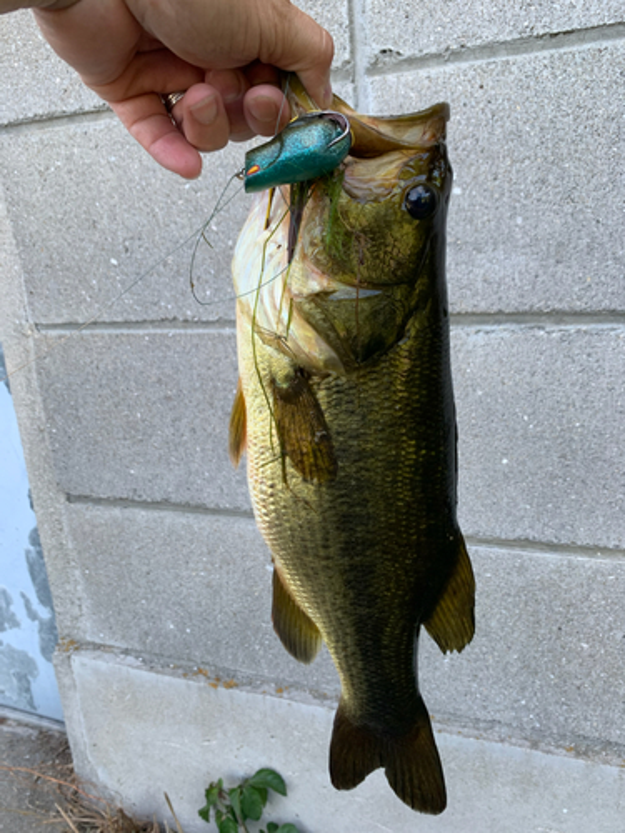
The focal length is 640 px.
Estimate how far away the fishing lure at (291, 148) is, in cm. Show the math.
Edge pixels: (244, 160), (351, 138)
Real size: about 4.5 cm
Size in the image = sqrt((351 - 244)^2 + (160 - 138)^2) = 109 px
Distance = focal length * real size / size in the image = 640 * 4.5 / 109 = 26.4 cm
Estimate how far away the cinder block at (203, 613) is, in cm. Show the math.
Edge pixels: (67, 507), (333, 698)
Real size: about 37.4 cm
Size in the image = sqrt((333 - 67)^2 + (698 - 507)^2) = 327 px
Distance = focal length * real size / size in the image = 640 * 37.4 / 327 = 73.2 cm
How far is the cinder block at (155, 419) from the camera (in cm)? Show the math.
Edge pixels: (39, 385), (235, 385)
Real size: about 20.8 cm
Size in the image = 235 - 39 = 196 px
Distance = focal length * real size / size in the image = 640 * 20.8 / 196 = 67.9 cm
